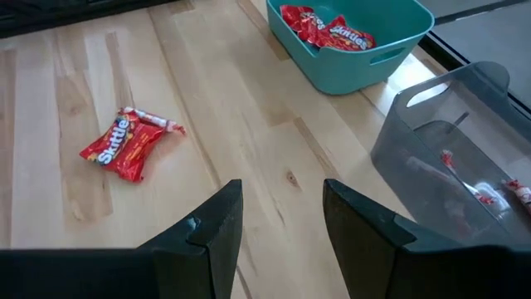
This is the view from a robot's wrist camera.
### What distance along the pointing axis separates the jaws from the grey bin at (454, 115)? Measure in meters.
about 0.210 meters

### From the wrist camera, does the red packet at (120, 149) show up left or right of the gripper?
left

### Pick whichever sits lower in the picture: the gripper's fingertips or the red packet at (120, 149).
the gripper's fingertips

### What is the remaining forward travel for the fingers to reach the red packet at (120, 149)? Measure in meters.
about 0.159 meters

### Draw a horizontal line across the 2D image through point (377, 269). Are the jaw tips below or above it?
above

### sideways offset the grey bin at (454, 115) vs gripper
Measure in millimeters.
right: 210 millimeters

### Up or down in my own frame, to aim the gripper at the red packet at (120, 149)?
down

